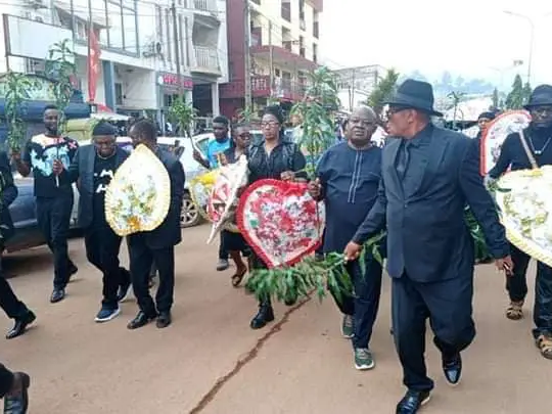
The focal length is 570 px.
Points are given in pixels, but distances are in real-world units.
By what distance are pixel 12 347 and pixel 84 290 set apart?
151 centimetres

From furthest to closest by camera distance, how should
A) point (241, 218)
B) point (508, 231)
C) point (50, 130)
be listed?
1. point (50, 130)
2. point (241, 218)
3. point (508, 231)

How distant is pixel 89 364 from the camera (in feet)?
13.3

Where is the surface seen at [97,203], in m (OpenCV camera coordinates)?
(-1.51, -0.03, 4.86)

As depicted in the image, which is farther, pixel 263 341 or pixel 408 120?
pixel 263 341

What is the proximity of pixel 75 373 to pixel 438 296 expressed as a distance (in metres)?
2.49

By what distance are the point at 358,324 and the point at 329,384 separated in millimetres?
490

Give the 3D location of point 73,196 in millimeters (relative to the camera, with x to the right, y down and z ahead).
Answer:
(-1991, -100, 5627)

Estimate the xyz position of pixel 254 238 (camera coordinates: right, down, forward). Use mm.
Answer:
(-172, 250, 4478)

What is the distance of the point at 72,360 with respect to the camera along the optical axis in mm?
4132

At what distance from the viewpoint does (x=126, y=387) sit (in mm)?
3641

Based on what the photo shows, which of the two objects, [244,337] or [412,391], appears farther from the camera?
[244,337]

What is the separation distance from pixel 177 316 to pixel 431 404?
98.7 inches

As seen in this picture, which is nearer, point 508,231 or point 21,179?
point 508,231

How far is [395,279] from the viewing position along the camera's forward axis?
10.3ft

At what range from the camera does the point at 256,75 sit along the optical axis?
3060 cm

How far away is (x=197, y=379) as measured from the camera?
12.2 ft

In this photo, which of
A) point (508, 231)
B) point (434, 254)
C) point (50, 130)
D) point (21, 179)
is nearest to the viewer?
point (434, 254)

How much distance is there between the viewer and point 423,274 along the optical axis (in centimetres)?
296

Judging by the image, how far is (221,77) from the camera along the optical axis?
29002 mm

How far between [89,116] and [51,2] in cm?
447

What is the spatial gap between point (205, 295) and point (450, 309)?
3.15 meters

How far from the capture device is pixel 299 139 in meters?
4.65
